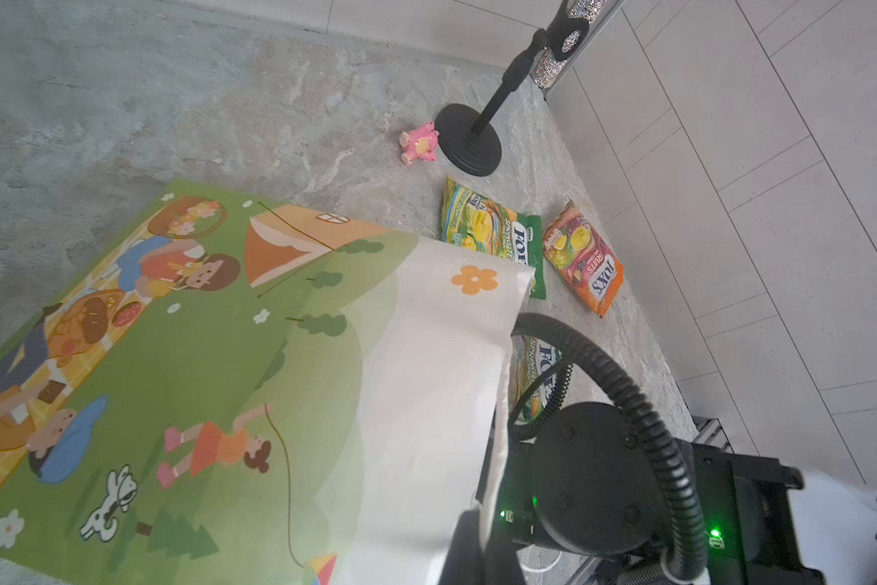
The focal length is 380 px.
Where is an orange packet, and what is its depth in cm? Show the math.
Position in the image: (578, 252)
Opposite edges: (552, 222), (615, 295)
Size in the image = sqrt((615 - 552)**2 + (295 - 222)**2) = 96 px
Physical size ~ 15.6 cm
Distance from the camera = focal length * physical size / size in the image = 380 * 15.6 / 96 = 61.8 cm
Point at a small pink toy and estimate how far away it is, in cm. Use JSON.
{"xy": [419, 141], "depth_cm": 49.9}
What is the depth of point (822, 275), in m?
0.558
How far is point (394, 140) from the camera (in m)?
0.515
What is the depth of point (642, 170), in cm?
71.2
